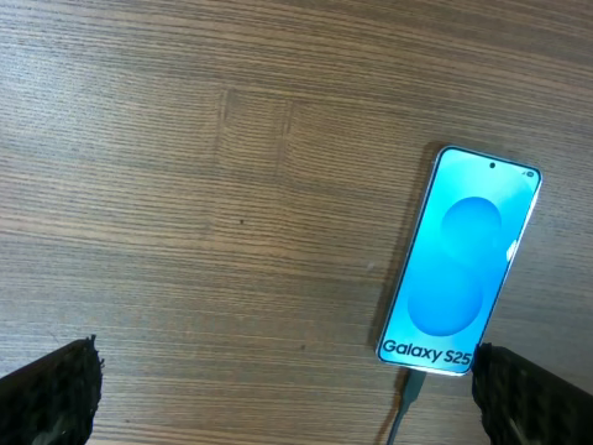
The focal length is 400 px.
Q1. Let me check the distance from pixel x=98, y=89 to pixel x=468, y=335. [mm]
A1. 272mm

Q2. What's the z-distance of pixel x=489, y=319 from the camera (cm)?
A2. 27.5cm

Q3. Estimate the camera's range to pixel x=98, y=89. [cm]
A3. 21.6cm

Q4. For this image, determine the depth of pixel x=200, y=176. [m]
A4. 0.232m

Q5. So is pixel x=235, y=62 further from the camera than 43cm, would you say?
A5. Nope

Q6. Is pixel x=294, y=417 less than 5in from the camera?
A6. Nope

